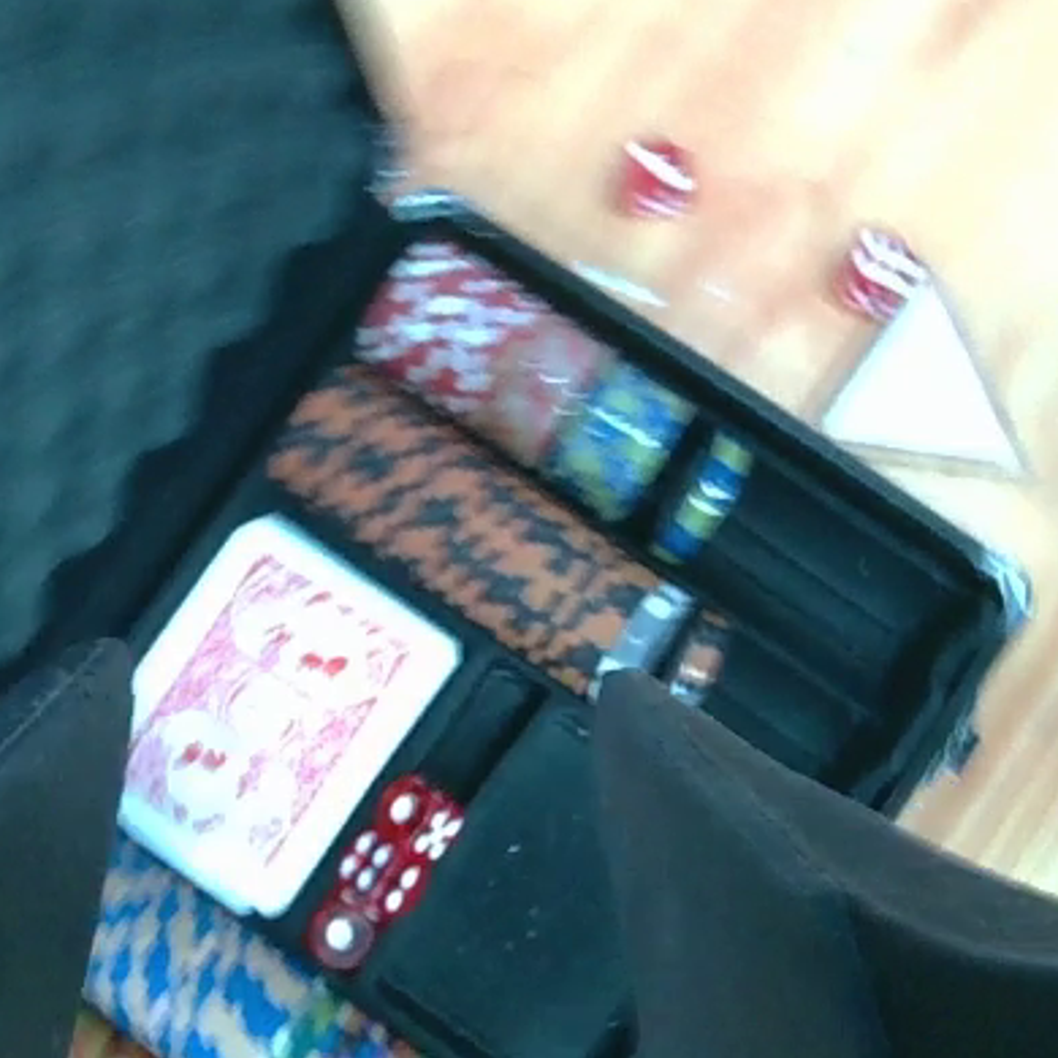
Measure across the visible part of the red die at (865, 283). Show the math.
Real size ≈ 2.7 cm
Endpoints: (843, 304), (908, 246)
Size in pixels = √((908 − 843)² + (304 − 246)²) = 87 px
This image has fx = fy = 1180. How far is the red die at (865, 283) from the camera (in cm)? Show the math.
Depth = focal length × real size / size in pixels = 1180 × 2.7 / 87 = 36.6 cm
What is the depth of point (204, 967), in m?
0.304
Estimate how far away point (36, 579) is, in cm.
31.0
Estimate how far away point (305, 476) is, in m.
0.320
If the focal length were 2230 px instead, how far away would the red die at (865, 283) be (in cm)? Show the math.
Depth = focal length × real size / size in pixels = 2230 × 2.7 / 87 = 69.2 cm
